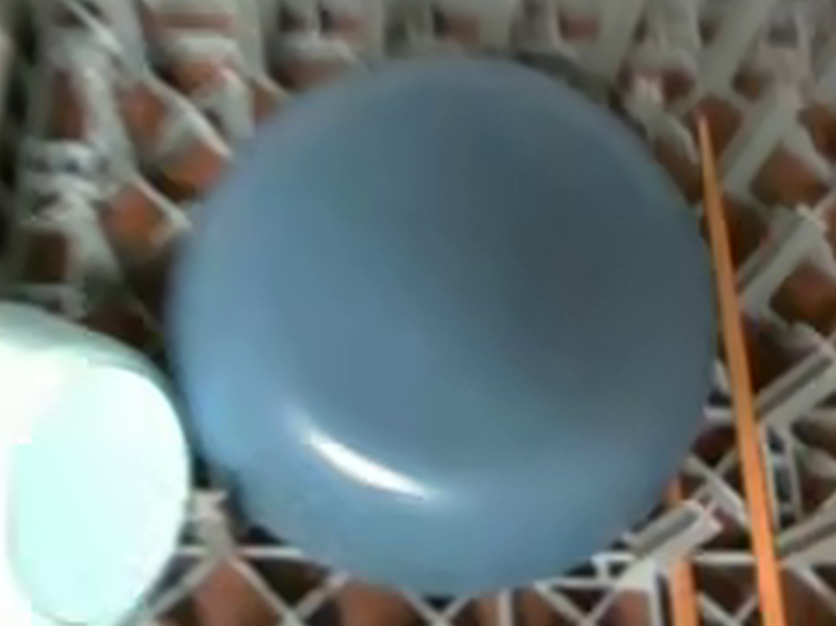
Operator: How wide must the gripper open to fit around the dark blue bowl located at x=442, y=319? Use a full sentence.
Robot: The dark blue bowl located at x=442, y=319 measures 17.9 cm across.
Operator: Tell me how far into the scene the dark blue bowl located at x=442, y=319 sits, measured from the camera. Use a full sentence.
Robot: The image puts the dark blue bowl located at x=442, y=319 at a depth of 37.3 cm.
